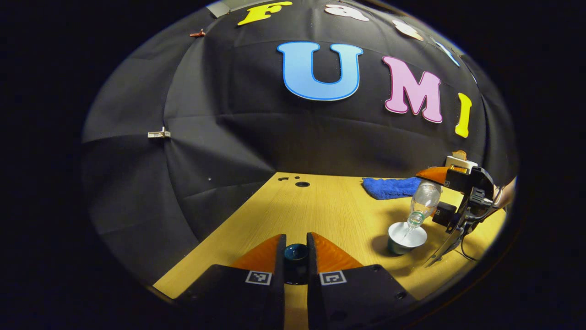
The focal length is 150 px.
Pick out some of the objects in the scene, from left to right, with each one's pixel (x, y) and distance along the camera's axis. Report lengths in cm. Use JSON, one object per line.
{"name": "blue letter U", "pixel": [299, 78], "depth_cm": 44.6}
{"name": "blue cloth", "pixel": [379, 189], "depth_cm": 43.9}

